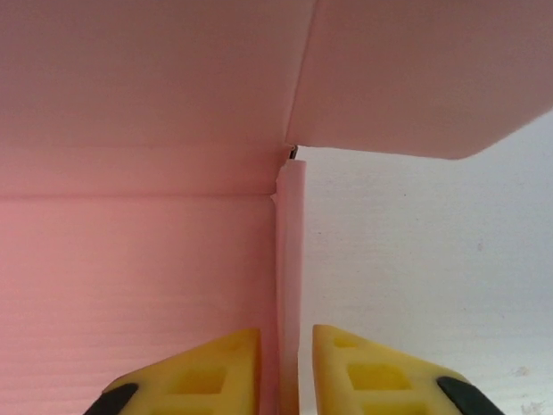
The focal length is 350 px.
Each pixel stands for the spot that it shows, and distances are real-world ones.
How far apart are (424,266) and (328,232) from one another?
3.6 cm

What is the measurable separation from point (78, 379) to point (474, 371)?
129 mm

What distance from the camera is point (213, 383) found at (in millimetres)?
73

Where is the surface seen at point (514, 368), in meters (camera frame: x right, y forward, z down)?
(0.082, 0.118, 0.055)

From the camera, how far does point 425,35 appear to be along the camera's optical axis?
0.05 m

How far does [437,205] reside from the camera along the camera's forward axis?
0.12m

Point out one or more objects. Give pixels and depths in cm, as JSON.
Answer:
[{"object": "box floor", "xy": [136, 271], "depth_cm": 11.3}]

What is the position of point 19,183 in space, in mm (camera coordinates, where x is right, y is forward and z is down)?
(-78, 106, -7)

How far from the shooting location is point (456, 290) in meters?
0.12

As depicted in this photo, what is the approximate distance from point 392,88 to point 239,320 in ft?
0.27

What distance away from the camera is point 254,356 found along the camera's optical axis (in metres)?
0.08

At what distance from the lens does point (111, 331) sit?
0.11m

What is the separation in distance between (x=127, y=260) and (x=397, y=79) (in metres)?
0.10

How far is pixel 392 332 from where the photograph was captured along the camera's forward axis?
116 millimetres

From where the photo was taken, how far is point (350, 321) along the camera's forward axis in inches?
4.56
